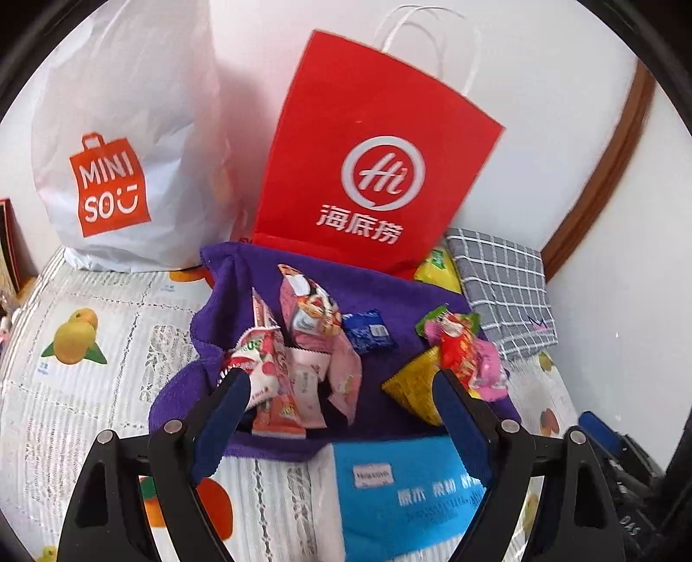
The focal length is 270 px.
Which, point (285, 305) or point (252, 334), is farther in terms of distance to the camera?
point (285, 305)

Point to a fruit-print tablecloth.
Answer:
[87, 367]

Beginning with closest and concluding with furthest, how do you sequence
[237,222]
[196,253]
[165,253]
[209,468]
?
[209,468]
[165,253]
[196,253]
[237,222]

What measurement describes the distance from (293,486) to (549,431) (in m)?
0.391

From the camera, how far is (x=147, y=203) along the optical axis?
0.174 metres

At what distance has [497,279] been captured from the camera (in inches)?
16.64

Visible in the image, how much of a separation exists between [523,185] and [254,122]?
48.9cm

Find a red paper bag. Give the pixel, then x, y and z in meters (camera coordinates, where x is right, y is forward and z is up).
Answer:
(372, 173), at (0.031, 0.239, 0.125)

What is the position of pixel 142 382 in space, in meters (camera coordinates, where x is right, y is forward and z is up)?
(-0.163, 0.167, -0.067)

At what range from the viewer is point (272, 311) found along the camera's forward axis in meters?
0.270

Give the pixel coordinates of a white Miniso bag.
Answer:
(121, 142)

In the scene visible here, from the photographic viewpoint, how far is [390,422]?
0.229m

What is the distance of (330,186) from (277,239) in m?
0.086

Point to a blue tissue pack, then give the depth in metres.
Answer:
(407, 489), 0.134 metres

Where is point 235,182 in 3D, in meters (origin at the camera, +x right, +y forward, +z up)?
(-0.117, 0.256, 0.130)

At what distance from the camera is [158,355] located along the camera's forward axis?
0.188m

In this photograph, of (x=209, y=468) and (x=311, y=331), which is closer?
(x=209, y=468)

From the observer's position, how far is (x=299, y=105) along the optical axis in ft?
0.591

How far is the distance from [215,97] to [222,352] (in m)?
0.226

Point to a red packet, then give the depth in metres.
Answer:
(459, 350), 0.214 metres

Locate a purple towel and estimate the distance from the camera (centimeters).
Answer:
(389, 289), 33.7 centimeters

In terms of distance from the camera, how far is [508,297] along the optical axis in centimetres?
42.4

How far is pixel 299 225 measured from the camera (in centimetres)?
27.8
